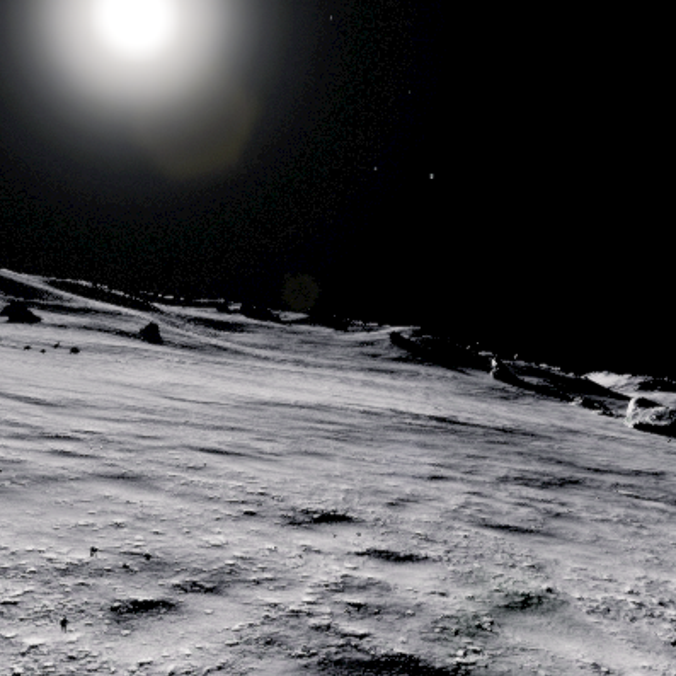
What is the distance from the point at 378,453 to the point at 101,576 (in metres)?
7.96

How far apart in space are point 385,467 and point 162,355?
80.1ft

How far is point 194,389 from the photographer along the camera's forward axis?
17688mm

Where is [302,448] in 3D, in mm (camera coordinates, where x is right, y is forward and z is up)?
(-643, 9839, -2068)

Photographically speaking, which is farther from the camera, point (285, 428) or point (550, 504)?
point (285, 428)

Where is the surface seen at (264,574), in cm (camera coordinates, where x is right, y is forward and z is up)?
(-51, 370, -166)

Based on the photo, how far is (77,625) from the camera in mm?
2622

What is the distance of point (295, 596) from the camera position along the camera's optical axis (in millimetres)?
3409

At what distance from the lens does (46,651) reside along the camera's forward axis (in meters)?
2.36

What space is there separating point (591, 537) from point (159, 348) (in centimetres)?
3709

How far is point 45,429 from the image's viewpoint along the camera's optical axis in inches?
302

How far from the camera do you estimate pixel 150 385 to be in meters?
16.6

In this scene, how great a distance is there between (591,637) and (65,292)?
84.3m

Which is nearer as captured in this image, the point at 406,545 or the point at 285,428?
the point at 406,545

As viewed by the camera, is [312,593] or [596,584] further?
[596,584]

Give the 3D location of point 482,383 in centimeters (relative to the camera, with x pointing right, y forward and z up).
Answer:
(1751, 6520, -588)

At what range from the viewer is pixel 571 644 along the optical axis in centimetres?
339

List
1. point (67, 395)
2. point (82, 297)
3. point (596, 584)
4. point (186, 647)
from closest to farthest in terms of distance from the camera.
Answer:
point (186, 647), point (596, 584), point (67, 395), point (82, 297)

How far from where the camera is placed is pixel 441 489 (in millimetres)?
8146

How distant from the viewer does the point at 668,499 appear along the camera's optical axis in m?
11.1

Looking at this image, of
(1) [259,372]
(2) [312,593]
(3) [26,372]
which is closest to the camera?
(2) [312,593]

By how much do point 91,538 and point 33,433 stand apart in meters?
4.18

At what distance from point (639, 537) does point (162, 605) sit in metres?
6.65
